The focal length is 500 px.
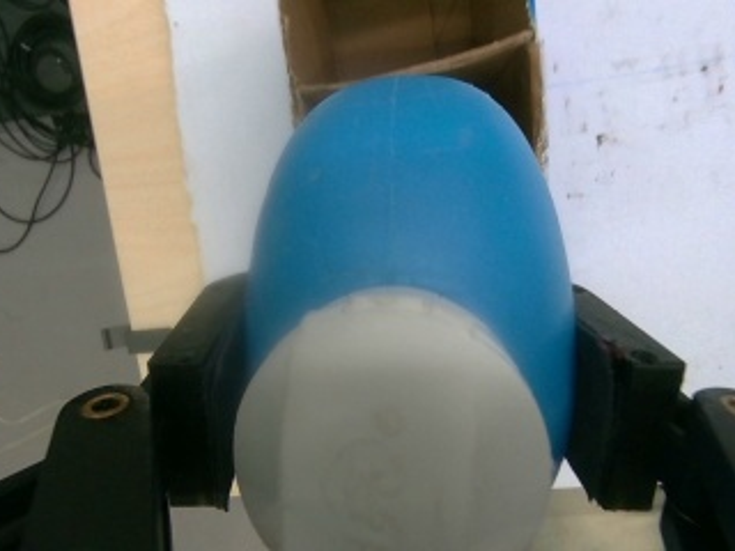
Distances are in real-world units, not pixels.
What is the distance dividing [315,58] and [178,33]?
0.17 metres

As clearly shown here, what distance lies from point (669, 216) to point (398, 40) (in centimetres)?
22.3

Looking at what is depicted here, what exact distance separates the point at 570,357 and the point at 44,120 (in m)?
1.26

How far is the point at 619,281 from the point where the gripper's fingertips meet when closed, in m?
0.30

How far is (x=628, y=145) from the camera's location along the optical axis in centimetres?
34.7

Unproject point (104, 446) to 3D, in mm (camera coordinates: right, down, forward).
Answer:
(-33, 21, 60)

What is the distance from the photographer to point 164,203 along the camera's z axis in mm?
400

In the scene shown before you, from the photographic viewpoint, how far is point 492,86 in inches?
8.79

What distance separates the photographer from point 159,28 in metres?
0.37

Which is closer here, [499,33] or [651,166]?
[499,33]

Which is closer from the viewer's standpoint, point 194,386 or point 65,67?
point 194,386

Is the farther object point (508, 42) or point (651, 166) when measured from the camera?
point (651, 166)

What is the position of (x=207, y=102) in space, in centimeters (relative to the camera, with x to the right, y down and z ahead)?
(-12.2, -13.2, 37.3)

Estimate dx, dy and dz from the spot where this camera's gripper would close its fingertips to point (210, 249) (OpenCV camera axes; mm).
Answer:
(-130, -29, 280)

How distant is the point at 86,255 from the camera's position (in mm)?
1107

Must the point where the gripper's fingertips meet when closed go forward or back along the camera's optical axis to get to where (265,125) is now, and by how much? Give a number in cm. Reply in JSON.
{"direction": "forward", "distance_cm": 25.7}

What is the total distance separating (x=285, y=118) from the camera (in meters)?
0.37

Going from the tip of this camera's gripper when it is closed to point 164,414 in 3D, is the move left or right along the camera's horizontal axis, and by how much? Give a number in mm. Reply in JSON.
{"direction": "left", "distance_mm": 33}

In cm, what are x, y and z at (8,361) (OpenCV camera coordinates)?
(-88.6, 21.3, 117.6)

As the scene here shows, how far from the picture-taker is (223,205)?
38.5 centimetres

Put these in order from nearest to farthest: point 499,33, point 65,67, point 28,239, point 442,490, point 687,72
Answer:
point 442,490 < point 499,33 < point 687,72 < point 65,67 < point 28,239

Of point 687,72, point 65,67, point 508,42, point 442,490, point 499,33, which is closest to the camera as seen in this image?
point 442,490

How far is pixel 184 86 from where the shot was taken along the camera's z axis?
1.223ft

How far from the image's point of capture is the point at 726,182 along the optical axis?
1.133 ft

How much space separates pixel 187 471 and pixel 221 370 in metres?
0.02

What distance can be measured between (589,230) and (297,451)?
345 mm

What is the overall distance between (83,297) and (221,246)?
0.92m
